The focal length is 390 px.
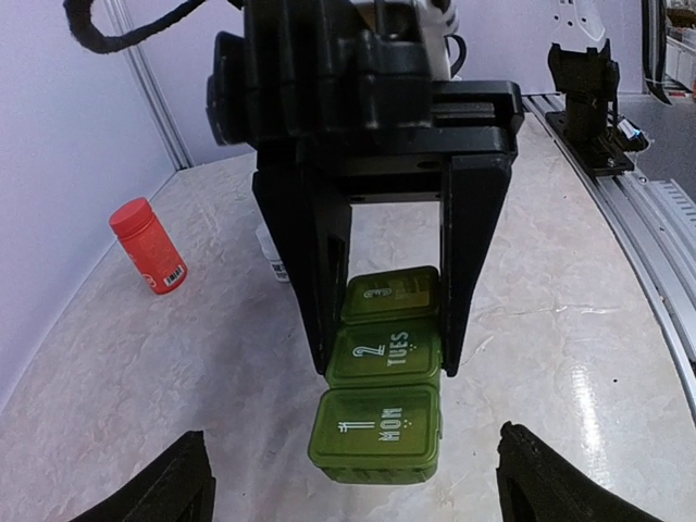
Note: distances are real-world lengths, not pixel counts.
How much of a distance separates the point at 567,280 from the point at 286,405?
0.254m

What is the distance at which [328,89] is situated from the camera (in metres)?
0.045

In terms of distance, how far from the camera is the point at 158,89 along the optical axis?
70.6 centimetres

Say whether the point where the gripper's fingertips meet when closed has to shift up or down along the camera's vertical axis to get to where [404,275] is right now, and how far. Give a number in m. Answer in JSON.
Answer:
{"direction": "up", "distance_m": 0.045}

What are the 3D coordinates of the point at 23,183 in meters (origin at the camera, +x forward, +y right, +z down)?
(0.424, -0.490, -0.118)

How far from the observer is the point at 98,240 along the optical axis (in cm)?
57.4

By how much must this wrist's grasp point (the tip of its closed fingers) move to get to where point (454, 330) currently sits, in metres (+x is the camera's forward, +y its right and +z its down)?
(0.032, 0.034, -0.027)

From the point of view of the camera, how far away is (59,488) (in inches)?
9.38

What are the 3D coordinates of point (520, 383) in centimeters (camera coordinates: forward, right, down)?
(24.0, 11.9, 8.4)

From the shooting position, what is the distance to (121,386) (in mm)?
324

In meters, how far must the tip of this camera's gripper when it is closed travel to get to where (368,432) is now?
0.014

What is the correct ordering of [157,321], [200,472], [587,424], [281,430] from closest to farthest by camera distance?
1. [200,472]
2. [587,424]
3. [281,430]
4. [157,321]

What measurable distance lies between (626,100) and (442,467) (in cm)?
69.8

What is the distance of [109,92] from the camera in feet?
1.948

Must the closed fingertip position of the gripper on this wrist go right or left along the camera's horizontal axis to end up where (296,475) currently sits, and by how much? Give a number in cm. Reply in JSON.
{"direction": "left", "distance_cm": 3.7}

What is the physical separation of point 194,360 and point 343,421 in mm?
264

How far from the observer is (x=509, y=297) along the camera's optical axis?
0.982 ft

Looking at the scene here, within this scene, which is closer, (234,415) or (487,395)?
(487,395)

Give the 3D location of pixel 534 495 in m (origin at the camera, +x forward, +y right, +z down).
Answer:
(0.071, 0.043, 0.054)

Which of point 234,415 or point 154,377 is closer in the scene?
point 234,415

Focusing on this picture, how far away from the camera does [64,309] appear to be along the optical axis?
1.601 ft

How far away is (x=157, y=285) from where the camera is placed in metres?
0.413

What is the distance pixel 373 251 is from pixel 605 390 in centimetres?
25.2

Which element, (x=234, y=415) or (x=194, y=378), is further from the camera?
(x=194, y=378)

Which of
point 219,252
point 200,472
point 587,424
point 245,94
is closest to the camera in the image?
point 245,94

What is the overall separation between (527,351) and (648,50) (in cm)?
68.0

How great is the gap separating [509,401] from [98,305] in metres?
0.497
